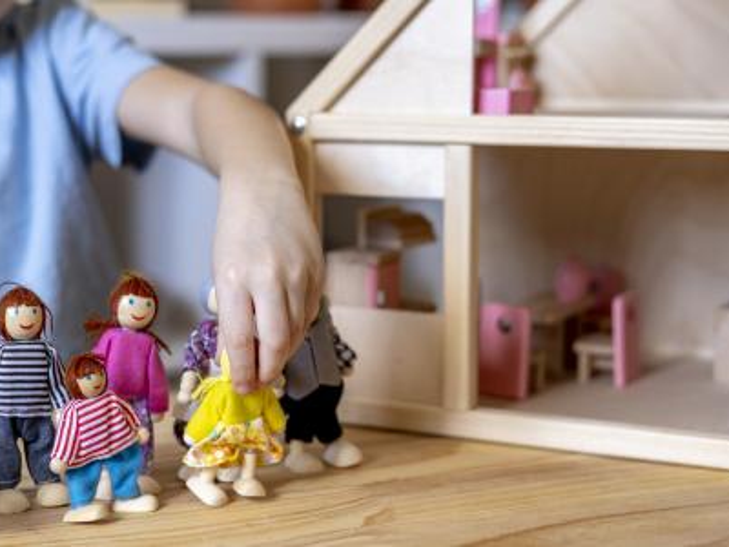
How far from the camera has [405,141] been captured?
0.95 metres

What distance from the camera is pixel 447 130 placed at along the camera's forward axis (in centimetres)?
93

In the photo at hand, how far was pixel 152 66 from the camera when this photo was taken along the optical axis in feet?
3.72

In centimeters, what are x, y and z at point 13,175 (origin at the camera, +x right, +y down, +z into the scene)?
(-30, -8, 115)

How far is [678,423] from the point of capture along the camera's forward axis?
0.97m

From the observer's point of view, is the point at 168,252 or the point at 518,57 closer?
the point at 518,57

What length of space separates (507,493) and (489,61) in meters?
0.35

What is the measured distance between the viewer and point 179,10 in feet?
5.76

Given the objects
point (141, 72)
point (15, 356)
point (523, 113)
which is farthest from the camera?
point (141, 72)

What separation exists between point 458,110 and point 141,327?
281 mm

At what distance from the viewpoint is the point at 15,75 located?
45.8 inches

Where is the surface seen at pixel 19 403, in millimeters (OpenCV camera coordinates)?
(-193, 73, 760)

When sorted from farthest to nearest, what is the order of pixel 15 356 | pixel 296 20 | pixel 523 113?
1. pixel 296 20
2. pixel 523 113
3. pixel 15 356

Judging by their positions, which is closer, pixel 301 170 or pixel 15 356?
pixel 15 356

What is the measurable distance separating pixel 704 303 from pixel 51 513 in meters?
0.63

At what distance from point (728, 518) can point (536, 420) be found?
17cm

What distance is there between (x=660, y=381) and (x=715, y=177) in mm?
185

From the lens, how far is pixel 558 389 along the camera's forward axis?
108 centimetres

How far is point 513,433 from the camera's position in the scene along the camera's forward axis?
3.10 ft

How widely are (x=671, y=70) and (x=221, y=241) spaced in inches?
20.3

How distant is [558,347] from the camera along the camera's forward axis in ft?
3.80

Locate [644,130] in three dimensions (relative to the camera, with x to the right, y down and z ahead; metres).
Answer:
(0.18, -0.09, 0.89)

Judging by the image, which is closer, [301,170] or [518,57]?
[301,170]
